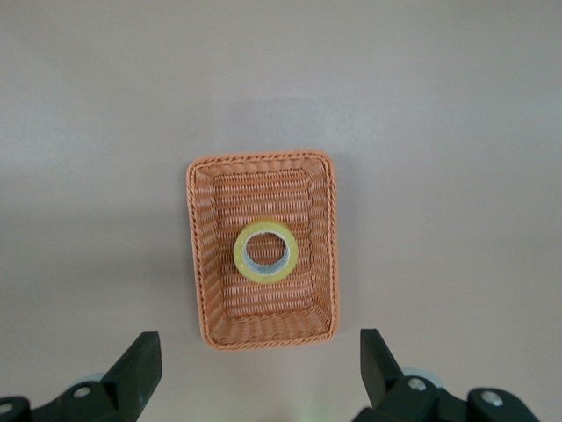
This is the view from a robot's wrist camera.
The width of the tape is 11.2cm.
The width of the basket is 24.1cm.
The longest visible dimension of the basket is 34.0cm.
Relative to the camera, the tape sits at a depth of 61.1cm.
